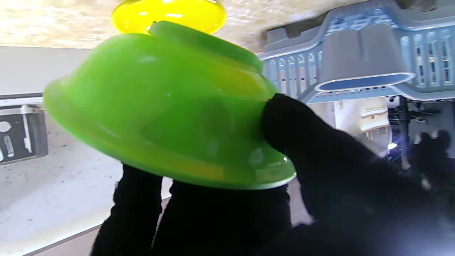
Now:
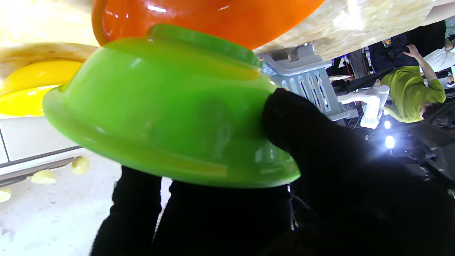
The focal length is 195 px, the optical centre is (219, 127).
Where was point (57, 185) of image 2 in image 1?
hidden
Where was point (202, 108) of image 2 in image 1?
moved
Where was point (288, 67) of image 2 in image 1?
[418, 18]
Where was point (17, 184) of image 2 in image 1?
hidden
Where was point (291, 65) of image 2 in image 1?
[422, 17]
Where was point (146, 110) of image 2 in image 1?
moved
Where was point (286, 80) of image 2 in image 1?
[409, 37]
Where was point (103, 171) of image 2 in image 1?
hidden
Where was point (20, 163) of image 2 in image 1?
hidden
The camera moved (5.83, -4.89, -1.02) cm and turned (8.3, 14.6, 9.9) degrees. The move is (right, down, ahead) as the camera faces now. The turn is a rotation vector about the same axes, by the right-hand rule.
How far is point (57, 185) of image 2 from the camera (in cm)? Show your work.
Match in image 1: hidden, so can't triangulate
Estimated depth ~ 45.3 cm
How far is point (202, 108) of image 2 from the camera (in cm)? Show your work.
Match in image 1: it moved, so can't triangulate
Estimated depth ~ 8.1 cm
